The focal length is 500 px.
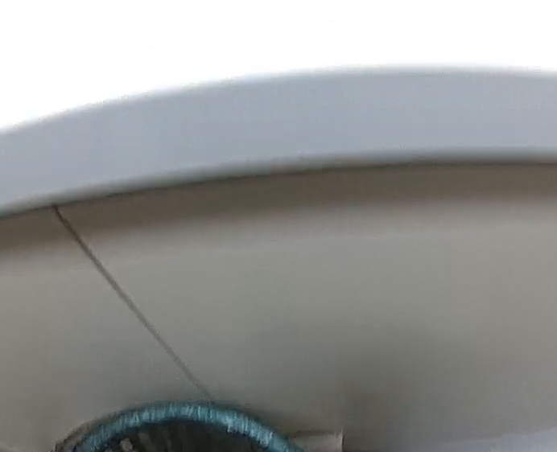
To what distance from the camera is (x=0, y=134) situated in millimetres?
131

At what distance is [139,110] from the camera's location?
131mm

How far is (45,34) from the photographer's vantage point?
6.18 inches

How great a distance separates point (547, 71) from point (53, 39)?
0.513ft

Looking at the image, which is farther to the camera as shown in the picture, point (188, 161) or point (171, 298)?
point (171, 298)

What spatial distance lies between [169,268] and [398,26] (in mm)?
156

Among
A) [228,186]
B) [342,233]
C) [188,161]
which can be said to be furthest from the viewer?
[342,233]

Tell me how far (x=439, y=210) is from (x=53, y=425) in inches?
20.85

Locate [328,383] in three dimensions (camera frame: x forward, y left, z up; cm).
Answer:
(39.1, -4.2, -12.8)

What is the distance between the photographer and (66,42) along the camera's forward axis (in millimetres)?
150

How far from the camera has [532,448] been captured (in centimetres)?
76.2

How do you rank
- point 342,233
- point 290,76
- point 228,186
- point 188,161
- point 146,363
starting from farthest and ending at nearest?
point 146,363 → point 342,233 → point 228,186 → point 188,161 → point 290,76

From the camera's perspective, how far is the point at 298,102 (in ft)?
0.43

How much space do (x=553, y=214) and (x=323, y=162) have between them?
11.8 cm

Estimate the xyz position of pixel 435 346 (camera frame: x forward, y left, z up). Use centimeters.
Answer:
(32.7, -11.0, -8.1)

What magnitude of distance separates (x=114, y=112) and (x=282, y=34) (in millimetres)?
51

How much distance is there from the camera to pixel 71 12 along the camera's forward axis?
0.16 metres

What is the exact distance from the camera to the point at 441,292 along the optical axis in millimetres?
259

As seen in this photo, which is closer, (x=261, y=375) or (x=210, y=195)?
(x=210, y=195)

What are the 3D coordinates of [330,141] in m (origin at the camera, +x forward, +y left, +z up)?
(0.144, -0.015, 0.025)

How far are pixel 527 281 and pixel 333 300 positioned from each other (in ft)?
0.36

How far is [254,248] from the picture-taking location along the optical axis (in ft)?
0.74

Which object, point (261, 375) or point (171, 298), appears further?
point (261, 375)
